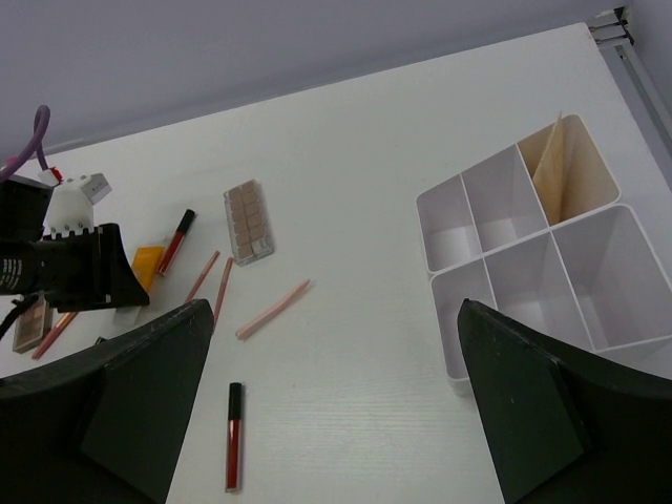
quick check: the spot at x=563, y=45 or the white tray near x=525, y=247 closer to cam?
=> the white tray near x=525, y=247
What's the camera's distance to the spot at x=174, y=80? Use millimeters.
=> 713 mm
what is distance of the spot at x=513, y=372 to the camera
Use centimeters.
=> 10 cm
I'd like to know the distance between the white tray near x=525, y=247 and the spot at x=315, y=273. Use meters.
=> 0.24 m
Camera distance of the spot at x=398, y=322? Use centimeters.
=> 43 cm
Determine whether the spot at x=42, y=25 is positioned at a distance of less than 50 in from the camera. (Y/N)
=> Y
